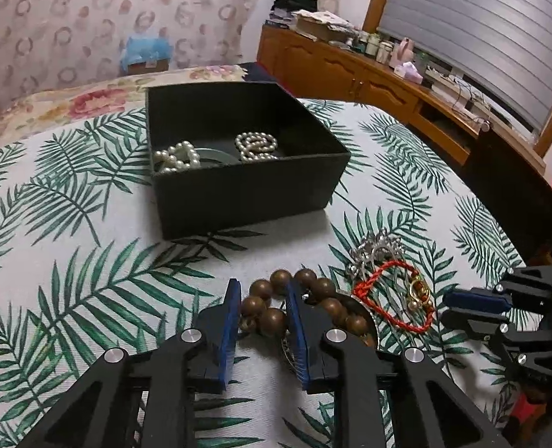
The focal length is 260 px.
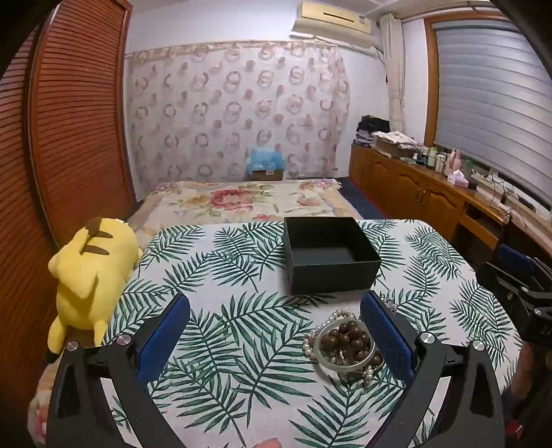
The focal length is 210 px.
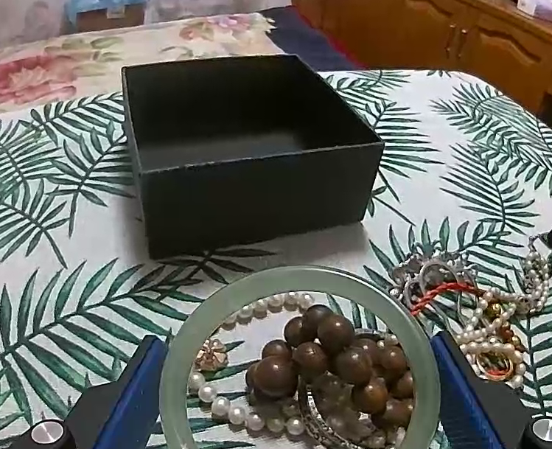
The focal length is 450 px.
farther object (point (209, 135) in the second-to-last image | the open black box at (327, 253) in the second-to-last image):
point (209, 135) in the second-to-last image
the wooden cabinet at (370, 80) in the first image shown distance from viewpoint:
122.2 cm
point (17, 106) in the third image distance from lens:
91.0 cm
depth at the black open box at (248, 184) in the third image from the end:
14.7 cm
